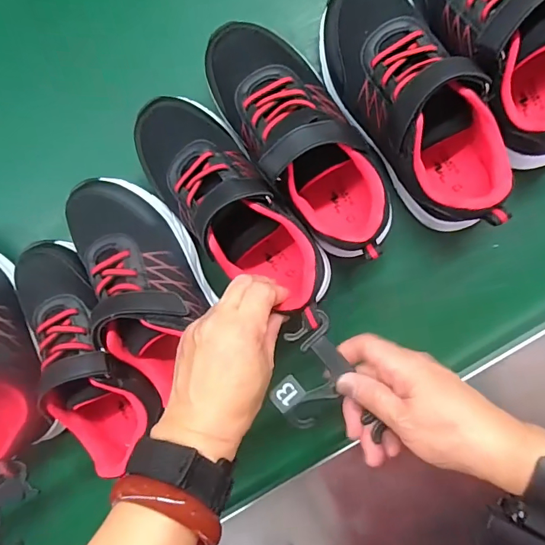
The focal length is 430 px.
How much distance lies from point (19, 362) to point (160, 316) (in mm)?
161

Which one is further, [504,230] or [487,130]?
[504,230]

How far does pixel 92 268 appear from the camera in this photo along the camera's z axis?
354 millimetres

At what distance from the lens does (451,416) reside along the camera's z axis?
0.263m

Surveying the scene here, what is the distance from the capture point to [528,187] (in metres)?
0.366

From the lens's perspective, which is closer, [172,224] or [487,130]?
[487,130]

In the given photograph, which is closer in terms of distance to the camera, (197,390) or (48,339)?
(197,390)

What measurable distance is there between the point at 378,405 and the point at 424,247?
153 mm

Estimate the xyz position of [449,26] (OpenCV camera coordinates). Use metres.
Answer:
(0.132, -0.183, 0.320)

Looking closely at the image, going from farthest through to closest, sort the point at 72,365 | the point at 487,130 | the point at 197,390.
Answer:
the point at 72,365
the point at 487,130
the point at 197,390

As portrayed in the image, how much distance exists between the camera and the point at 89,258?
36.1 centimetres

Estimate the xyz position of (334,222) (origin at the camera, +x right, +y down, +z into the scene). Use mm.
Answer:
(53, -42, 366)

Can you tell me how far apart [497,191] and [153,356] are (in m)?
0.291

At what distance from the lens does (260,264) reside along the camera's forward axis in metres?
0.372

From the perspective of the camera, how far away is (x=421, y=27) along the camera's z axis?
315mm

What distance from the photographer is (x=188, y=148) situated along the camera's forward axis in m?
0.338

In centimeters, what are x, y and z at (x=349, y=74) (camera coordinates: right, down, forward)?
(6.0, -15.4, 33.5)

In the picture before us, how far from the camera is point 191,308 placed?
34.1 centimetres

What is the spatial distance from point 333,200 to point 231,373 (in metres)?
0.175

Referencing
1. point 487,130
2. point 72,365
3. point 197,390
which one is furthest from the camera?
point 72,365

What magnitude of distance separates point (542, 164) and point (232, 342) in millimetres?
291

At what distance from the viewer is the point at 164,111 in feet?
1.147

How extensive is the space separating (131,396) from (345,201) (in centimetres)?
24.3
